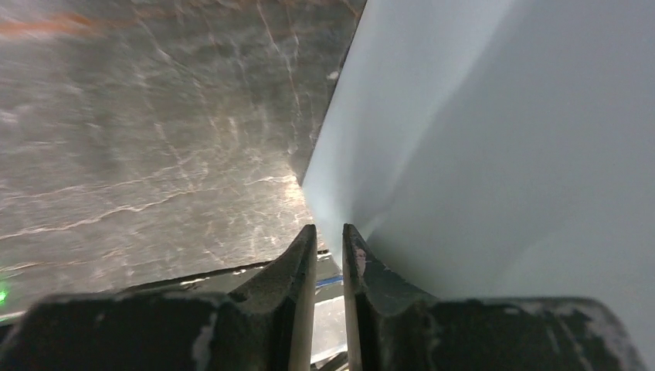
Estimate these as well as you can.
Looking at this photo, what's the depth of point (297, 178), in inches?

7.2

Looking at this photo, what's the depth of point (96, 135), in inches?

4.6

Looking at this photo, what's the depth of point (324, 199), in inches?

6.7

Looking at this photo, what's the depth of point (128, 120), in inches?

4.6

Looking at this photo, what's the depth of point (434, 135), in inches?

4.2

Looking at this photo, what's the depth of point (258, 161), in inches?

6.3

